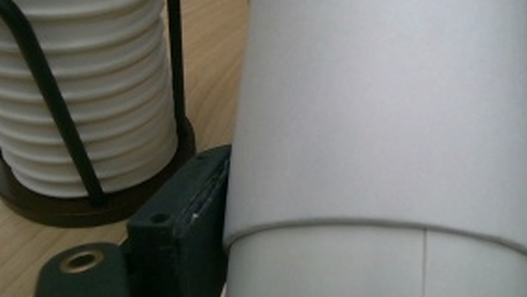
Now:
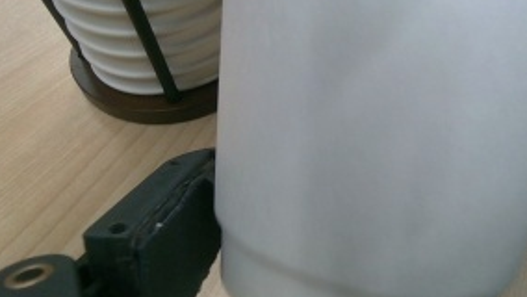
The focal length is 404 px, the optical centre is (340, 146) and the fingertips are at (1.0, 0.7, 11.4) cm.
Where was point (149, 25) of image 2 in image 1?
[77, 133]
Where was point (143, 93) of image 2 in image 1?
[65, 196]
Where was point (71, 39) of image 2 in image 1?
out of view
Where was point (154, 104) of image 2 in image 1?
[76, 208]
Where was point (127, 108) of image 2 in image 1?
[45, 212]
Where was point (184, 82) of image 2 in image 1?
[111, 185]
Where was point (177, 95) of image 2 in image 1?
[101, 198]
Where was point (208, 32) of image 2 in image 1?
[139, 138]
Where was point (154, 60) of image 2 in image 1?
[80, 165]
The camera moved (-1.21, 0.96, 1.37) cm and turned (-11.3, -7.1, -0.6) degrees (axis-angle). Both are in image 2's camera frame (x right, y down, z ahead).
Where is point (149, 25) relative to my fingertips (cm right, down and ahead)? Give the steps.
In image 1: (77, 133)
Lens distortion: small
Without the rotation = (77, 133) rotated by (11.3, 7.1, 0.6) degrees = (138, 53)
Disparity in y = 53 − 25 = 28 px
Pixels from centre = 53 − 146 = -93 px
Depth = (focal length × move down − pixels from centre × move ahead) ÷ disparity = (404 × 0.96 − (-93) × 1.37) ÷ 28 = (387.84 − (-127.41)) ÷ 28 = 515.25 ÷ 28 = 18.4 cm
Right of the camera = (x − centre x) × depth ÷ focal length = (149 − 340) × 18.4 ÷ 404 = -8.7 cm
Down from the camera = (y − centre y) × depth ÷ focal length = (25 − 146) × 18.4 ÷ 404 = -5.5 cm
Offset = (right, down, depth) − fingertips = (-8.7, -5.5, 18.4) − (1.0, 0.7, 11.4) = (-9.7, -6.2, 7.0) cm
Between the fingers? no
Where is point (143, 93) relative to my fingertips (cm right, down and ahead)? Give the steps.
In image 1: (65, 196)
Lens distortion: small
Without the rotation = (65, 196) rotated by (11.3, 7.1, 0.6) degrees = (134, 113)
Disparity in y = 113 − 93 = 20 px
Pixels from centre = 113 − 146 = -33 px
Depth = (focal length × move down − pixels from centre × move ahead) ÷ disparity = (404 × 0.96 − (-33) × 1.37) ÷ 20 = (387.84 − (-45.21)) ÷ 20 = 433.05 ÷ 20 = 21.7 cm
Right of the camera = (x − centre x) × depth ÷ focal length = (143 − 340) × 21.7 ÷ 404 = -10.6 cm
Down from the camera = (y − centre y) × depth ÷ focal length = (93 − 146) × 21.7 ÷ 404 = -2.8 cm
Offset = (right, down, depth) − fingertips = (-10.6, -2.8, 21.7) − (1.0, 0.7, 11.4) = (-11.6, -3.5, 10.3) cm
Between the fingers? no
